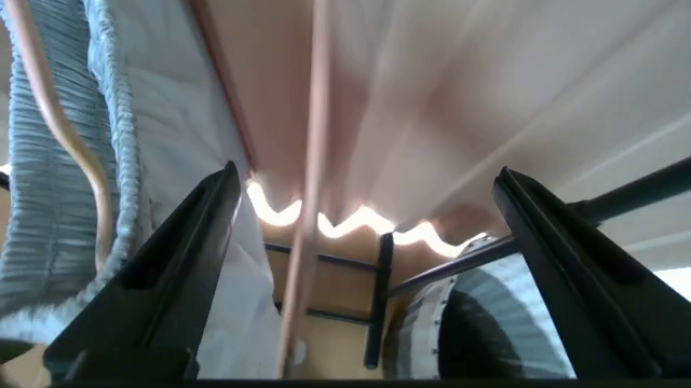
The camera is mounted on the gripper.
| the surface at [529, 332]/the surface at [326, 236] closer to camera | the surface at [529, 332] |
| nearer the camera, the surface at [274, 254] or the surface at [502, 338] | the surface at [502, 338] |
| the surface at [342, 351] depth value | 99 cm |
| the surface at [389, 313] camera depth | 100 cm |
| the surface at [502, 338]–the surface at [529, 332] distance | 8 cm |
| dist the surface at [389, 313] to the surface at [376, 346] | 10 cm |
